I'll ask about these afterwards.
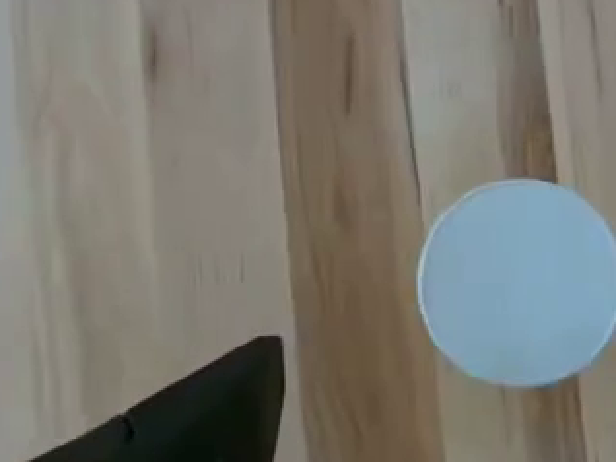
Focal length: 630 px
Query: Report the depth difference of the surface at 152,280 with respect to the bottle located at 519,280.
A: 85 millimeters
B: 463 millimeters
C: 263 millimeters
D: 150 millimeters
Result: A
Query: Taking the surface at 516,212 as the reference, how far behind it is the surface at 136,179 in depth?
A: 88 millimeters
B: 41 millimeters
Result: A
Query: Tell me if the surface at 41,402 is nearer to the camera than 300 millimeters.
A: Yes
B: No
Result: A
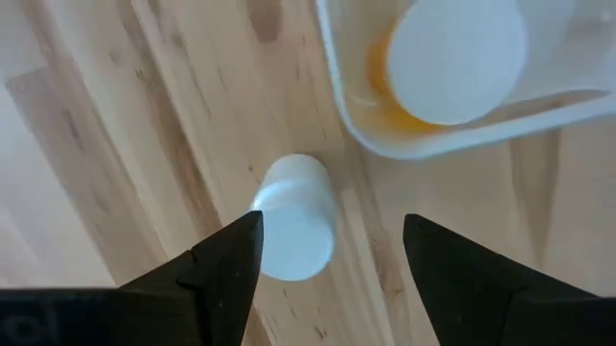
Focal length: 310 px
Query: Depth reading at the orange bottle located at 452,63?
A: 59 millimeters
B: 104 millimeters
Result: B
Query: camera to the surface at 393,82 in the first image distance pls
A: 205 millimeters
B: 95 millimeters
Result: A
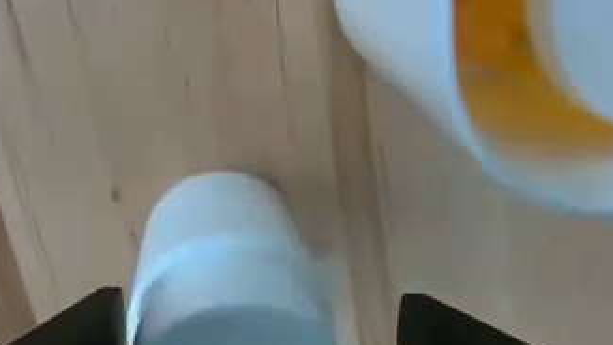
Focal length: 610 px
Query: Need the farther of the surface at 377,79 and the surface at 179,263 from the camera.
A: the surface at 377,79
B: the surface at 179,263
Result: A
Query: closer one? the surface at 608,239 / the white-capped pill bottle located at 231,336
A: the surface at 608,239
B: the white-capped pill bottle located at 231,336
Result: B
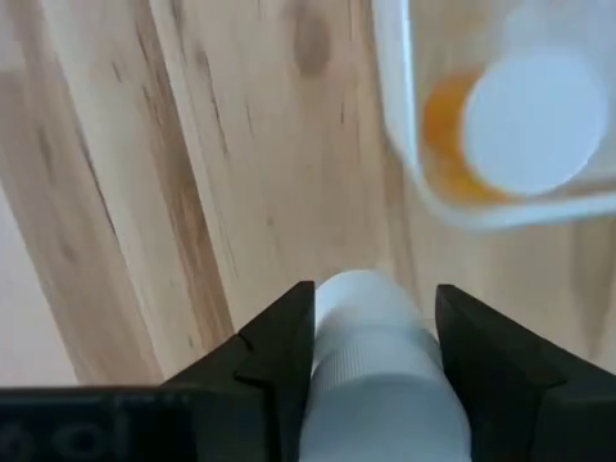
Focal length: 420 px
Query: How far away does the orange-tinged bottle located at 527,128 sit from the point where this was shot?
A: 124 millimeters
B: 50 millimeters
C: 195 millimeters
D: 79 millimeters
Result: A
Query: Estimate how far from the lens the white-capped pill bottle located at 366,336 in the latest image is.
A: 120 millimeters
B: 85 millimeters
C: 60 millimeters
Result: B
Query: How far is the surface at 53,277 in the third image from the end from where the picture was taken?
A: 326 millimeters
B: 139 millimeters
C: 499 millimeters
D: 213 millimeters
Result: D
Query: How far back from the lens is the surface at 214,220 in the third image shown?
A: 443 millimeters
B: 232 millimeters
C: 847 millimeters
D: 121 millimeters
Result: D
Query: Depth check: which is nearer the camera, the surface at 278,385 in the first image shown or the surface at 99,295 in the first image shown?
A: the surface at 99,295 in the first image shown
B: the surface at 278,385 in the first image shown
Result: B
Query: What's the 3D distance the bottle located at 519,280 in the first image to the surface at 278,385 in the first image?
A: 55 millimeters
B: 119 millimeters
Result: A
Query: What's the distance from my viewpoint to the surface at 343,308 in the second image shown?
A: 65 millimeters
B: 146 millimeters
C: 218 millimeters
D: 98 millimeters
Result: C
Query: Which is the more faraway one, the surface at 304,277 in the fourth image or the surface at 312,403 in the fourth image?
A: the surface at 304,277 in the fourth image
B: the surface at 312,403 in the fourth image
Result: A
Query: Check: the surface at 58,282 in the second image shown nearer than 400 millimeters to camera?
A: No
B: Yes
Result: B
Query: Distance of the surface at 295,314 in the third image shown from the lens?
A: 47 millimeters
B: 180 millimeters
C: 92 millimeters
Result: C
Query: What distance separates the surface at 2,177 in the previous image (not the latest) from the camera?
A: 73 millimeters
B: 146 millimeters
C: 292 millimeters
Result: B
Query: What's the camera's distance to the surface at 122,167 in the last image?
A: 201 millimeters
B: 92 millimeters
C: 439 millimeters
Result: A
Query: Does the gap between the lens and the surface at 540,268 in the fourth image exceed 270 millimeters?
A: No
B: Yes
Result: A
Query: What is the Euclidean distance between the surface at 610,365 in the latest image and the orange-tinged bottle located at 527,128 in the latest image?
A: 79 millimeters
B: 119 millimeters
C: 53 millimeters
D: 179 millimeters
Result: D
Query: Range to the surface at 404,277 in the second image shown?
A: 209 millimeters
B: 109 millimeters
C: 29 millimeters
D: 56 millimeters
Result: A
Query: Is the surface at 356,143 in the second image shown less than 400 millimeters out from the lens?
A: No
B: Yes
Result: B
